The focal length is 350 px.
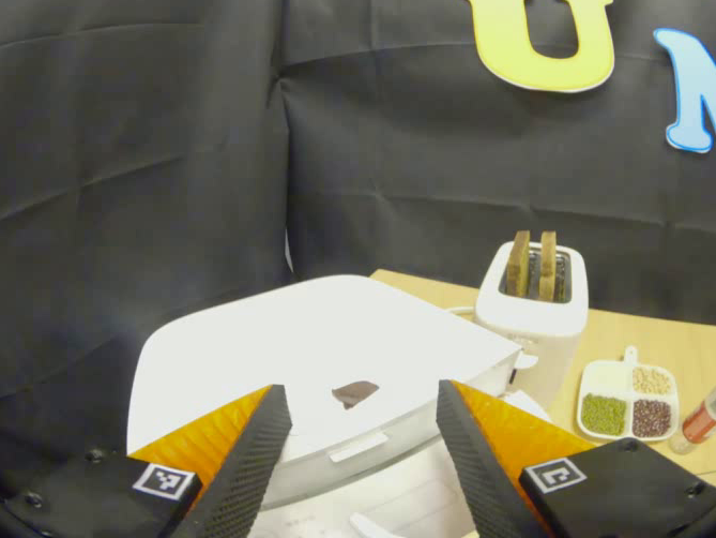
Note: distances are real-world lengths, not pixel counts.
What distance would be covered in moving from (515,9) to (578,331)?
0.71 m

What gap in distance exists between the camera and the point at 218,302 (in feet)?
2.85

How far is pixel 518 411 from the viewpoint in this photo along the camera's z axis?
0.12 m

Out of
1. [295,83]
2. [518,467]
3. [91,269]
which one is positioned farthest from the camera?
[295,83]

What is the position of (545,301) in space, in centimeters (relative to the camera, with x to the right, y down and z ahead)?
(24.2, 5.2, 39.5)

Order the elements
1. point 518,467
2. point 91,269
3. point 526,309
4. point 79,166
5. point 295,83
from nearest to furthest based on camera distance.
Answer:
1. point 518,467
2. point 526,309
3. point 79,166
4. point 91,269
5. point 295,83

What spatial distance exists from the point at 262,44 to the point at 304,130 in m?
0.33

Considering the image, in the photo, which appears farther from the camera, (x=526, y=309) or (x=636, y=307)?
(x=636, y=307)

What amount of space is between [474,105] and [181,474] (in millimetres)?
764

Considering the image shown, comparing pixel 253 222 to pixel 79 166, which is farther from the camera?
pixel 253 222

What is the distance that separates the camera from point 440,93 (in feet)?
2.08

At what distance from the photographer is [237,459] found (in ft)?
0.30

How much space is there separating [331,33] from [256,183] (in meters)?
0.50

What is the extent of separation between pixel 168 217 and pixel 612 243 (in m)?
1.00

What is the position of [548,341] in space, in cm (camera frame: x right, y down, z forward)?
(21.3, 9.6, 33.5)

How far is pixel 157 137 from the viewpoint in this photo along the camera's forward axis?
2.063 feet

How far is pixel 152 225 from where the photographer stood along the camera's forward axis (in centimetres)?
68.2

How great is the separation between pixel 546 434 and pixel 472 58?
753 millimetres

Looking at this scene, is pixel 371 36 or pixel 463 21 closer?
pixel 463 21

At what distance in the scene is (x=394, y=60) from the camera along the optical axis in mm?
641

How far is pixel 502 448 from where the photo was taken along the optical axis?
0.09 m

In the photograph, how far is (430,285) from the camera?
2.587ft

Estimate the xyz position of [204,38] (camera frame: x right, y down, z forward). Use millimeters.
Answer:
(-393, -647, 607)
